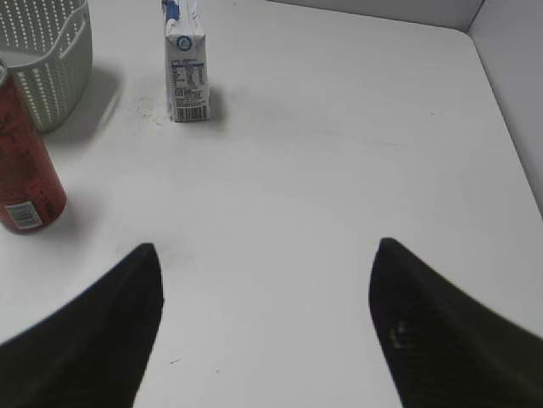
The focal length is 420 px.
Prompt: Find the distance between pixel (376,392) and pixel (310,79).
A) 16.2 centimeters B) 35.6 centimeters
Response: B)

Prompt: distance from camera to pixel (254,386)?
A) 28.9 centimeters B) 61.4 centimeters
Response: A)

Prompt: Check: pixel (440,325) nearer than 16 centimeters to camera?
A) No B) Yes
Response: B)

